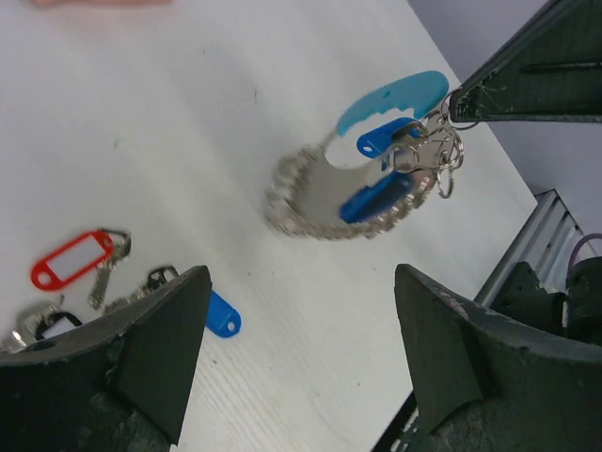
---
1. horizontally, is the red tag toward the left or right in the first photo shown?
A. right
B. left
B
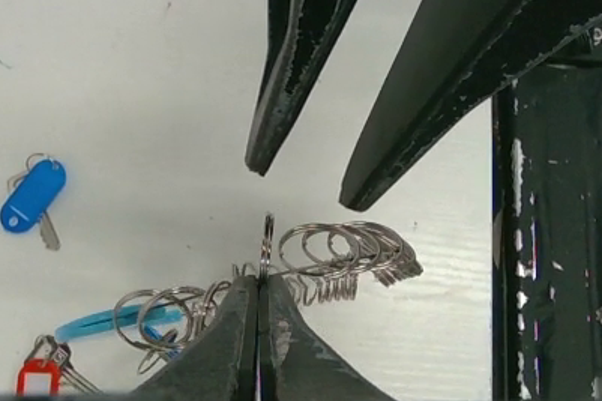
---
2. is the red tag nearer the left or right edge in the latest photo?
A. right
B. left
B
